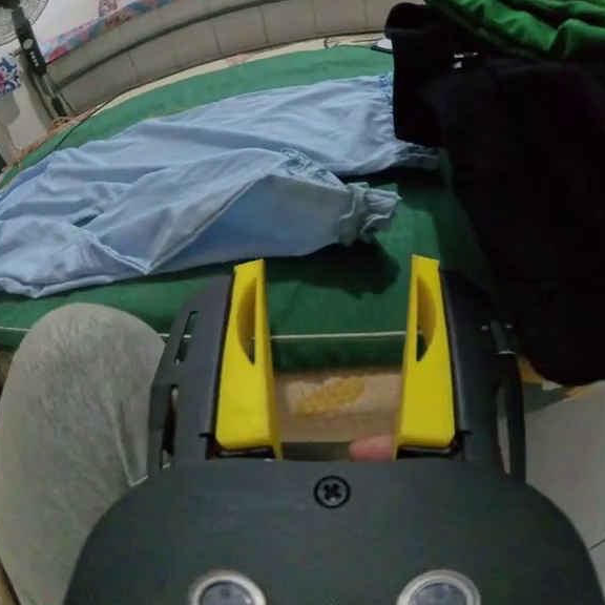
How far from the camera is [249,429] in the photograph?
0.07 meters

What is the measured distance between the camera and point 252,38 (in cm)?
119.1

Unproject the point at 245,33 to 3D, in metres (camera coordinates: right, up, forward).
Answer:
(-0.363, 1.414, 1.164)

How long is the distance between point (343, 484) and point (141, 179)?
493 millimetres

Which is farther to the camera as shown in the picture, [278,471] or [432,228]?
[432,228]

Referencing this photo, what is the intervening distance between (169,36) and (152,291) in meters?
1.76

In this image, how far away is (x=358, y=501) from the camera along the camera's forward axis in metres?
0.05

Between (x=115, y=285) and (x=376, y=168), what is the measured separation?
0.35m

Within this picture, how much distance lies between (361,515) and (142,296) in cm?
32.2

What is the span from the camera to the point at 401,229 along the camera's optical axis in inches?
11.16

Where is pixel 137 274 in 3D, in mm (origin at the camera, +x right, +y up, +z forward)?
(-193, 28, 318)

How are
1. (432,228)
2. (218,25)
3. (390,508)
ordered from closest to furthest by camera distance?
1. (390,508)
2. (432,228)
3. (218,25)

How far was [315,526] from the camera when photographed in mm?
45

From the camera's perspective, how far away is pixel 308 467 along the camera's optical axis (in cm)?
5.3

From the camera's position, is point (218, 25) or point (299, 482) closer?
point (299, 482)

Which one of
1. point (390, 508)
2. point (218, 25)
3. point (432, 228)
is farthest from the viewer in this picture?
point (218, 25)

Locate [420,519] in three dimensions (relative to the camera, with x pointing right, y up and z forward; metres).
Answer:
(0.019, -0.039, 0.042)

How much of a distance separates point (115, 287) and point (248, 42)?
5.372 ft

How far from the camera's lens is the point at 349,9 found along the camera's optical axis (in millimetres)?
1030

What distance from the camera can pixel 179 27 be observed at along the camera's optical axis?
110.3cm

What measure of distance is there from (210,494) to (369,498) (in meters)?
0.03

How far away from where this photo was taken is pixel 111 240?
1.111 ft
